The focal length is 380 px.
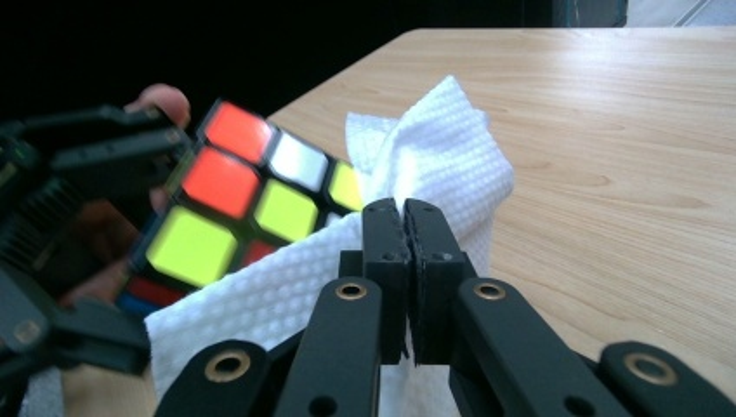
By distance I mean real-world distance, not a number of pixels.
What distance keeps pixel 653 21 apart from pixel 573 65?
1876mm

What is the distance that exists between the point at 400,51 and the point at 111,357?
1.836ft

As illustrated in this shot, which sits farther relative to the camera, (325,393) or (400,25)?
(400,25)

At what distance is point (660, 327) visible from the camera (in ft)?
0.570

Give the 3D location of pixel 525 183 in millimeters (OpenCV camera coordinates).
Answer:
(114, -18, 273)

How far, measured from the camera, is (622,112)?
30.0cm

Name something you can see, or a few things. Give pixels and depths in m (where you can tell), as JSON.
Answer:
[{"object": "white paper wipe", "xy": [434, 165], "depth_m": 0.113}, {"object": "scrambled colour cube", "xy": [243, 204]}]

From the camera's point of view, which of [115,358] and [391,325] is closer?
[391,325]

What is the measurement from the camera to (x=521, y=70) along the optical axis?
40.4cm

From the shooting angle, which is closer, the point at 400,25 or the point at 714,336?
the point at 714,336

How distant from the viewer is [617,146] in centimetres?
27.2

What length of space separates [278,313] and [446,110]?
8.2 centimetres

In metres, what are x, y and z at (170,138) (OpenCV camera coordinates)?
(-0.075, -0.027, 0.144)

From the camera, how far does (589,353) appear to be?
175 millimetres

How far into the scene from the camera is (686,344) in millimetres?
166

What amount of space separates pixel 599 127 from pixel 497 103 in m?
0.101

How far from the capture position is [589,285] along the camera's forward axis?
7.86 inches

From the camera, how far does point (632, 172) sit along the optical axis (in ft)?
0.816
